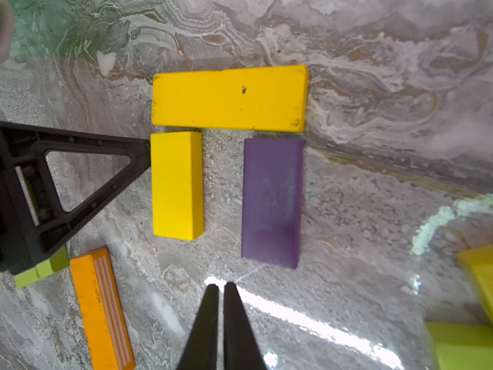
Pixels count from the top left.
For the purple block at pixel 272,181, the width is 0.03 meters.
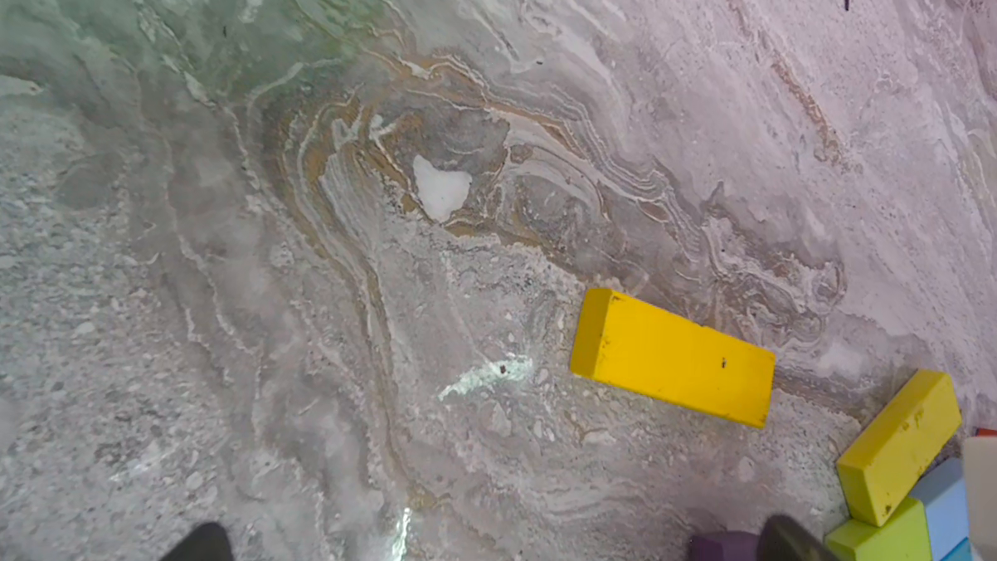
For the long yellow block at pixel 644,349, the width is 0.03 meters.
